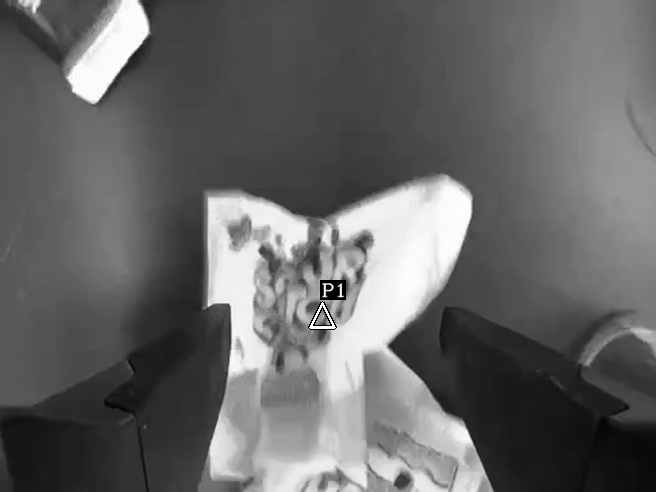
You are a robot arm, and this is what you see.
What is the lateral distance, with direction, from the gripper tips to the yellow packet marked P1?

Looks like 0.5 centimetres left.

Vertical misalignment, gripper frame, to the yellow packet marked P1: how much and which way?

Offset is 0.6 centimetres up.

